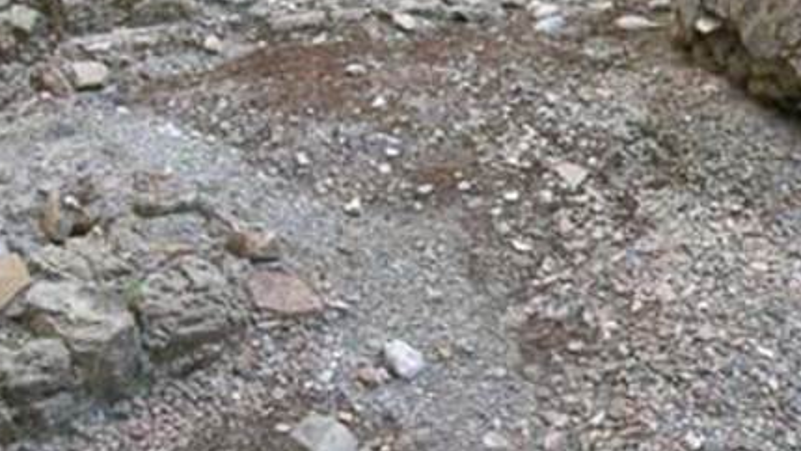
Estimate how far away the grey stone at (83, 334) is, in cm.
290.0
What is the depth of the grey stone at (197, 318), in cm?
300.0
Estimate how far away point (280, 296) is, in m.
3.109
